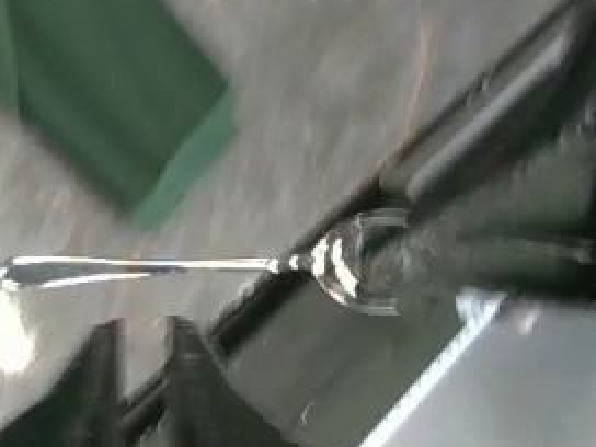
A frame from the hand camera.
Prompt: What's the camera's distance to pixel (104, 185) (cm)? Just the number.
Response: 34.7

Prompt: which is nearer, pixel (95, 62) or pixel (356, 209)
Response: pixel (95, 62)

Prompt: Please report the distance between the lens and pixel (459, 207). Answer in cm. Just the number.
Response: 31.2

